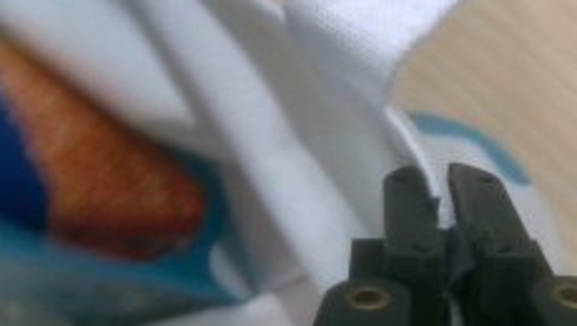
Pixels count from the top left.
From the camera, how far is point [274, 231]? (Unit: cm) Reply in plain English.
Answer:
Maybe 19.1 centimeters.
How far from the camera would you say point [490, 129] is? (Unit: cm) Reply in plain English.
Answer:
I'd say 20.4 centimeters.
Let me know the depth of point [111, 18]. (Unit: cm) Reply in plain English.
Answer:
19.2 centimeters, roughly.
